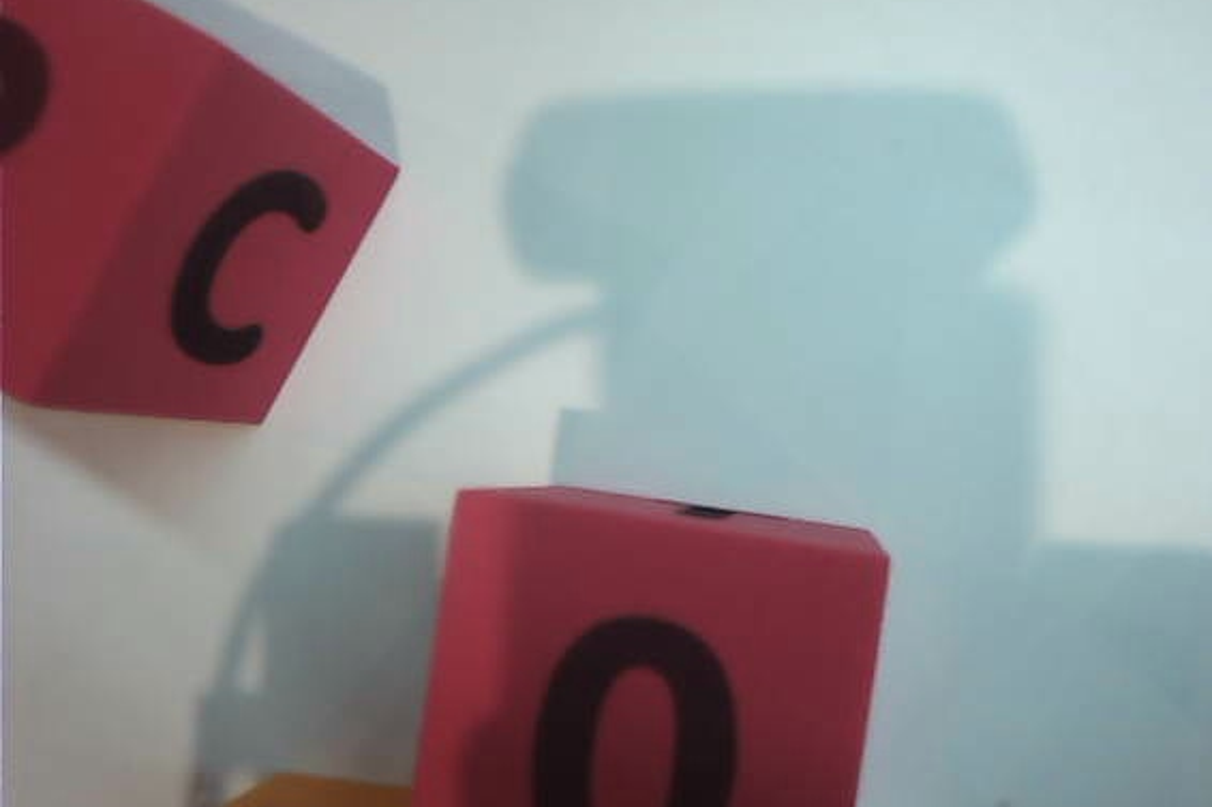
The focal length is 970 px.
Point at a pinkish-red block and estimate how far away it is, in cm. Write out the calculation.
Position in the image: (654, 666)
Endpoints: (429, 703), (857, 766)
Apparent size = √((857 − 429)² + (766 − 703)²) = 433 px
Actual size ≈ 4.9 cm
Depth = focal length × actual size ÷ apparent size = 970 × 4.9 ÷ 433 = 11.0 cm
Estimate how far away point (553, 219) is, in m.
0.163
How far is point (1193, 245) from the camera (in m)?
0.151
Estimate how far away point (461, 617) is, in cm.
11.2
